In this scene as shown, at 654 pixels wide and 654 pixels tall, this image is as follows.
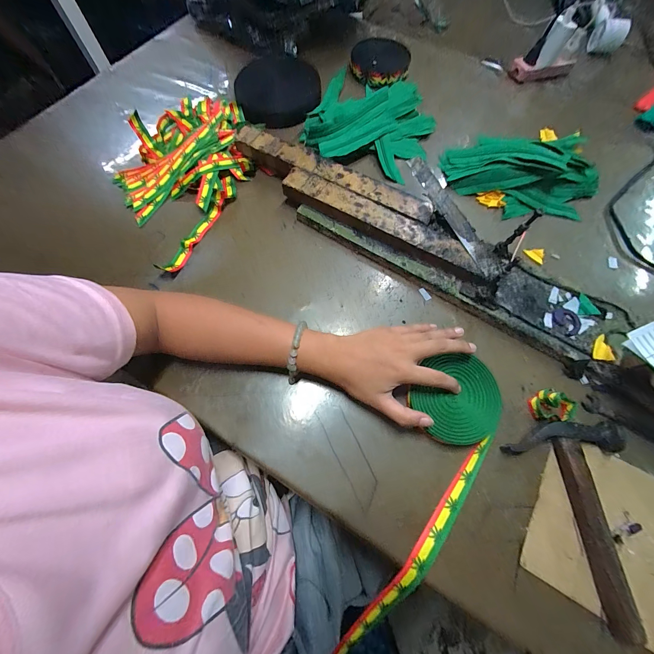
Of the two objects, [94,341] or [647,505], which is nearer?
[94,341]

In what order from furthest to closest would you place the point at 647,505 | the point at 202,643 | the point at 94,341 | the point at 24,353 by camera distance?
the point at 647,505
the point at 94,341
the point at 24,353
the point at 202,643

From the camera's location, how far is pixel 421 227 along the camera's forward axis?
39.1 centimetres

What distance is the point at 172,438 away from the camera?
0.219 metres

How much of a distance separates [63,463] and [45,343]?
99mm

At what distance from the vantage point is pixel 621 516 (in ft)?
0.999

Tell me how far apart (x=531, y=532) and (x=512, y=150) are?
1.663 ft

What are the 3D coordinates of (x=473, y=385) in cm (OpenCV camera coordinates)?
(16.9, 6.8, 33.4)

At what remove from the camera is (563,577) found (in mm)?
283

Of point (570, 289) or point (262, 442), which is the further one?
point (570, 289)

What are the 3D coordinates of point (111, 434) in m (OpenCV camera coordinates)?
(-0.139, 0.069, 0.186)

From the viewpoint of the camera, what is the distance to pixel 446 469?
0.318 m

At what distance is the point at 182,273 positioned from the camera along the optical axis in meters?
0.404

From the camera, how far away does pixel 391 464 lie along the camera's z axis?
322mm

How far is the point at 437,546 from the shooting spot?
0.286m

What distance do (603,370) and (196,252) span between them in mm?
551

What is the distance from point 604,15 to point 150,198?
1005mm

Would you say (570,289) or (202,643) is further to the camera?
(570,289)

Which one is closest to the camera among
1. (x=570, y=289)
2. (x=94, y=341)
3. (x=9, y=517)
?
(x=9, y=517)

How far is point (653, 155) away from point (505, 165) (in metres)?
0.331

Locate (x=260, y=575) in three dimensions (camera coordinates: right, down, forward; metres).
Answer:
(-0.067, 0.250, 0.291)

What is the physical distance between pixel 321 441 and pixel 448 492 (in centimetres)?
14.5

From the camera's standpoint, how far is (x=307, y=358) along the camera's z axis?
0.312 m
